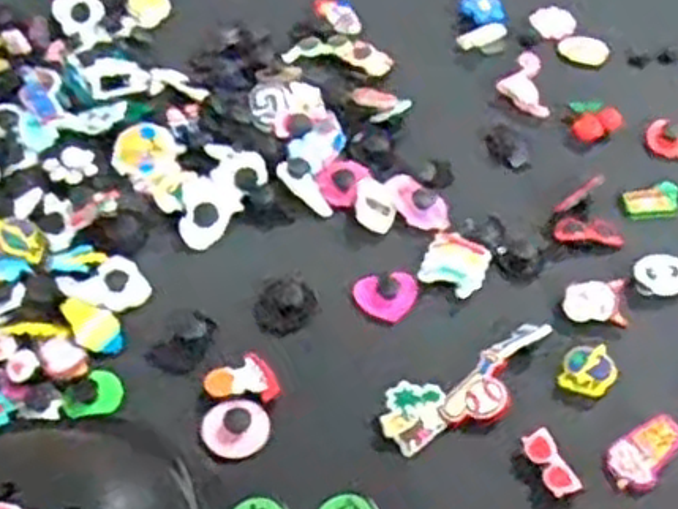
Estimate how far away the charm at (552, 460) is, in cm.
39.8
